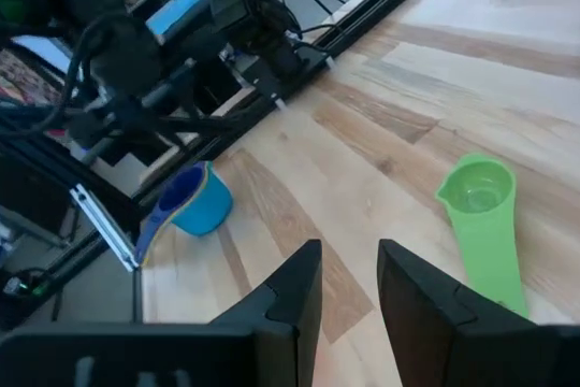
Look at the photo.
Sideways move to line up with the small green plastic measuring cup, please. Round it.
The off-center distance of the small green plastic measuring cup from the gripper centerline is 11 centimetres right.
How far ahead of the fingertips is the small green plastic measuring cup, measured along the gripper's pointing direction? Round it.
The along-axis distance from the fingertips to the small green plastic measuring cup works out to 16 centimetres.
